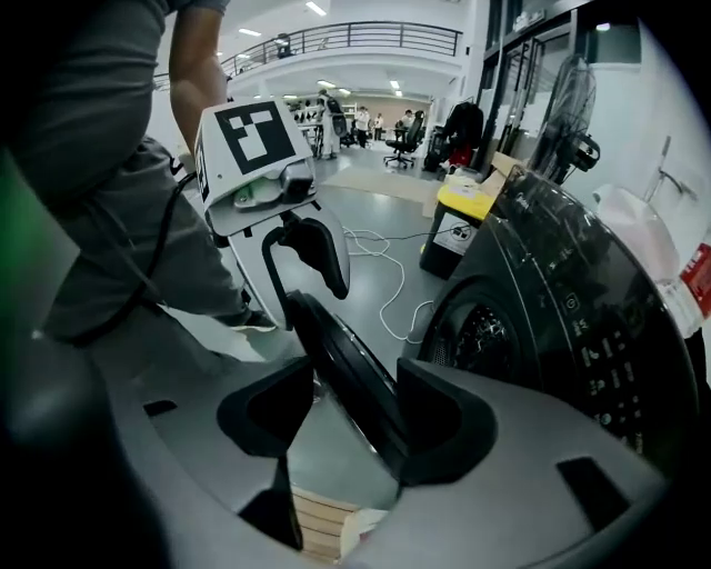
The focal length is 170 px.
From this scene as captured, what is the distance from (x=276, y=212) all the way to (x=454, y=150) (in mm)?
3301

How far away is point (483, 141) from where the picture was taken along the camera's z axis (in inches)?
73.67

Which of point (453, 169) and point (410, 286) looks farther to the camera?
point (453, 169)

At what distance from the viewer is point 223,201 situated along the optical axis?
11.2cm

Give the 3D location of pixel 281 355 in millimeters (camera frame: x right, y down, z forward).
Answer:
(-396, 402, 821)

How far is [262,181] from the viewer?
0.395 feet

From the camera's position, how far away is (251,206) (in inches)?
4.77

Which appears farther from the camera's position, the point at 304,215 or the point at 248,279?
the point at 304,215

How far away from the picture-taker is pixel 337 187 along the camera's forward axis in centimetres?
211.9

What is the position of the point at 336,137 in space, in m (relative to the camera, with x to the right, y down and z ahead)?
(-0.444, -3.227, 3.156)

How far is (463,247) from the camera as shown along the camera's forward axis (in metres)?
0.926

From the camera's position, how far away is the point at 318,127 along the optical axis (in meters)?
2.947

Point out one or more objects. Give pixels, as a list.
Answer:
- door [346,377]

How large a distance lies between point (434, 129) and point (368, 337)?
4.579 metres

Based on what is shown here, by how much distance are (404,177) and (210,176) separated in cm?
311.1

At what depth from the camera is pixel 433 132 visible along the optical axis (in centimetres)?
293.4

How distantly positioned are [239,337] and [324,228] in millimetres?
1034

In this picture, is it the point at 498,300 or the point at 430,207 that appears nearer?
the point at 498,300
